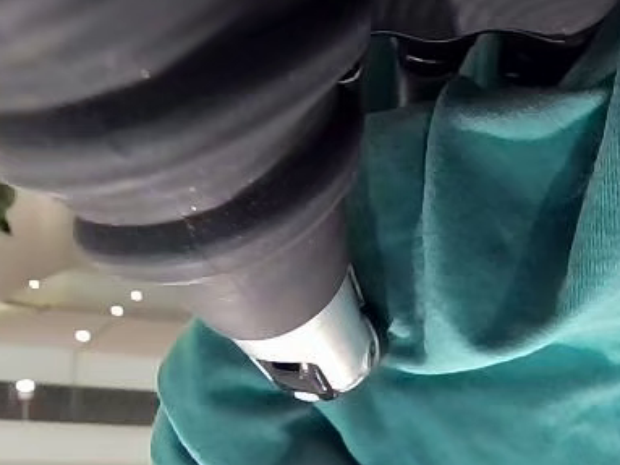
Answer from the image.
**Question:** In this photo, does pixel (522, 378) lie less than 6 centimetres from the point the shot was taken from? Format: JSON
**Answer:** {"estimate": false}

**Question:** What depth does the camera see pixel (502, 401) at? Give it in cm. Format: JSON
**Answer:** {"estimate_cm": 11.1}

**Question:** Is it pixel (339, 269) or pixel (332, 418) that's farther from the camera? Format: JSON
**Answer:** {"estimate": "pixel (332, 418)"}

**Question:** Need to know if pixel (188, 287) is further from the camera than pixel (578, 409). Format: JSON
**Answer:** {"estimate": false}

**Question:** Looking at this photo, what's the depth of pixel (431, 264)? Give it in cm. Format: JSON
**Answer:** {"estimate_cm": 9.4}

**Question:** Next, the distance between pixel (332, 418) and pixel (339, 269). Give it in cm. Format: JSON
**Answer:** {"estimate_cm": 5.5}

**Question:** Checking: how far is pixel (578, 409) from pixel (431, 264)? Give it in cm. Format: JSON
**Answer:** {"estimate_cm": 5.4}

**Question:** How long would a straight line from pixel (522, 378) to pixel (188, 287) be? Give it in cm. Format: JSON
**Answer:** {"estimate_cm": 8.2}

